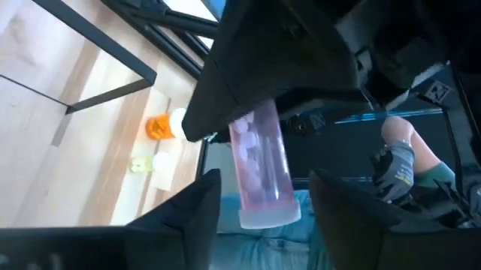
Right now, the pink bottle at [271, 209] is 1.6 centimetres from the gripper tips.
